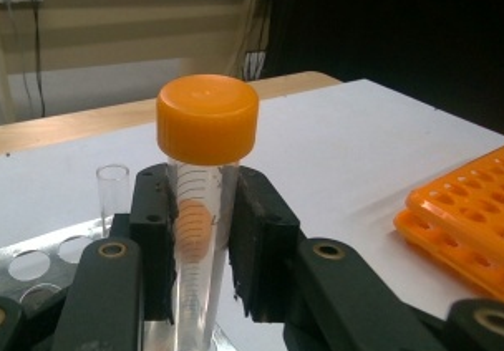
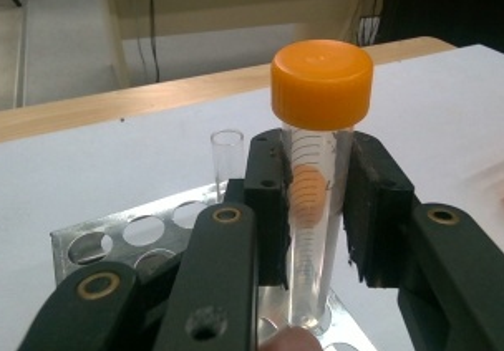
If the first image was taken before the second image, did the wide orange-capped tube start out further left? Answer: yes
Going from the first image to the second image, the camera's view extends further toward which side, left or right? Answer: left
